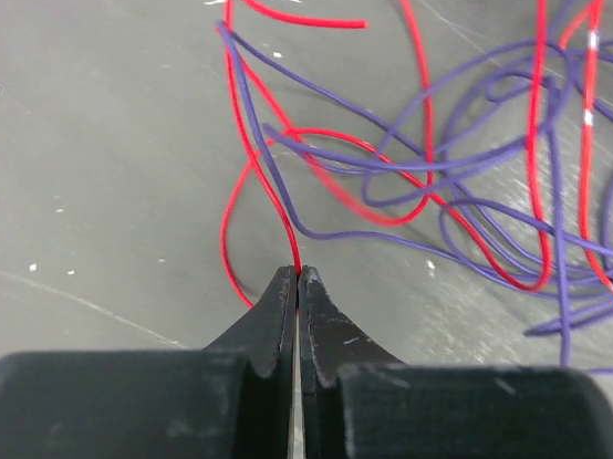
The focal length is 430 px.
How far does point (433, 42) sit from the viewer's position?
167 millimetres

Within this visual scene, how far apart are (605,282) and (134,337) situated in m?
0.188

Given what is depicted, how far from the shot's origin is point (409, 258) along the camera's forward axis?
169 mm

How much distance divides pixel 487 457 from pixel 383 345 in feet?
0.477

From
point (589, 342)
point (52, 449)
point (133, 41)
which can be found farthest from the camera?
point (133, 41)

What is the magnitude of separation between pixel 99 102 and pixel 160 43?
39mm

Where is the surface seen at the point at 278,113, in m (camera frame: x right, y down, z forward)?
(-0.012, -0.048, 0.178)

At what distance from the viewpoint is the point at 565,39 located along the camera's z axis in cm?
15.9

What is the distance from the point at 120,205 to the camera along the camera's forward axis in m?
0.191

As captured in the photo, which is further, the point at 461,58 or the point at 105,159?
the point at 105,159

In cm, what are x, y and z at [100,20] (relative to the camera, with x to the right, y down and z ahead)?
(-9.5, -9.6, 19.3)

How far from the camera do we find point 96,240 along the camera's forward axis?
0.193 metres

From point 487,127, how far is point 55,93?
0.625 feet

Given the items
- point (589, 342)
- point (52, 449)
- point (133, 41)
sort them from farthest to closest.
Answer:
point (133, 41), point (589, 342), point (52, 449)

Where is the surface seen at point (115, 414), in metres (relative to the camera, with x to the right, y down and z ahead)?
(-0.014, 0.013, 0.031)

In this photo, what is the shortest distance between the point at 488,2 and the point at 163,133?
14.2 centimetres

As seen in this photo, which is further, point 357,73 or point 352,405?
point 357,73

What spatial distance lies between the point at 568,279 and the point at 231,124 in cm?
14.3

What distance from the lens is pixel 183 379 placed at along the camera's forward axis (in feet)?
0.107

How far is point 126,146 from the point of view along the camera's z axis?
0.190 m

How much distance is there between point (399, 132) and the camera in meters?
0.170

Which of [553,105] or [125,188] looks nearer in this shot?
[553,105]

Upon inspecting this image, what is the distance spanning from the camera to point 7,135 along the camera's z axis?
202 millimetres
